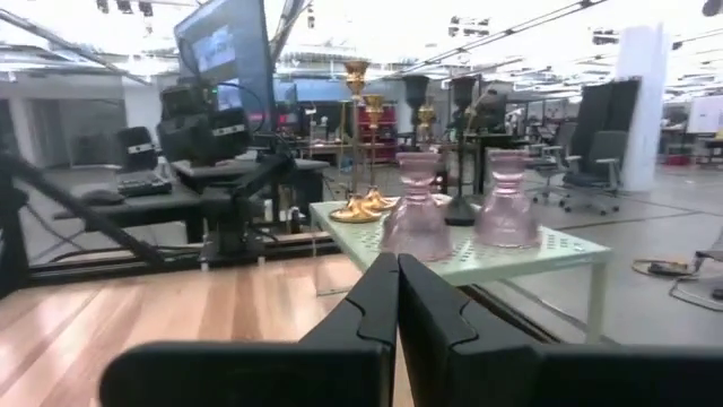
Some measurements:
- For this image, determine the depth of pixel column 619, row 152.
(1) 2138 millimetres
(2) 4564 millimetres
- (2) 4564 millimetres
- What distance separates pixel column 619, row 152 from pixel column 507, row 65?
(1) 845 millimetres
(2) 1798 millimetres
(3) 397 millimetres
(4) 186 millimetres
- (2) 1798 millimetres
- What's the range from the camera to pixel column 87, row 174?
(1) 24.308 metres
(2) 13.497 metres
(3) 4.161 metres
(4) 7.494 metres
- (3) 4.161 metres
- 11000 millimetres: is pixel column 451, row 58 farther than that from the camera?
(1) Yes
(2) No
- (2) No
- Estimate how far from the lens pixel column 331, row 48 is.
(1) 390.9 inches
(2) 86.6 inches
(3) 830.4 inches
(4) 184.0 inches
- (4) 184.0 inches
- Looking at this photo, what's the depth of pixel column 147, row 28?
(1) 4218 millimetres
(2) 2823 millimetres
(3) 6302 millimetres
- (1) 4218 millimetres
